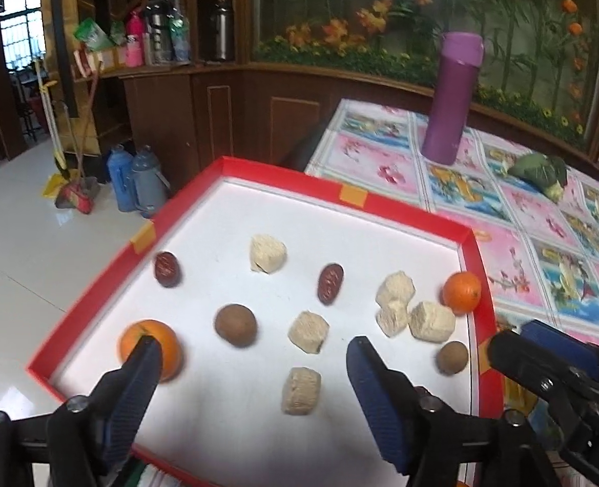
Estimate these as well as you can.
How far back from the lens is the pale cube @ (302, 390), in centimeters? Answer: Maybe 14.0 cm.
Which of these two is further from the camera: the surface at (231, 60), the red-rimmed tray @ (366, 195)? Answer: The surface at (231, 60) is more distant.
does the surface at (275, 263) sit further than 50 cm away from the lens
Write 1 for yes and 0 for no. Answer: 0
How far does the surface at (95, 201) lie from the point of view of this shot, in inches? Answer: Estimated at 61.9 in.
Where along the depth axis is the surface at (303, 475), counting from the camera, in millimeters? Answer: Estimated at 123 mm.
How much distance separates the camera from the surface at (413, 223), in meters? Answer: It's 0.281 m away.
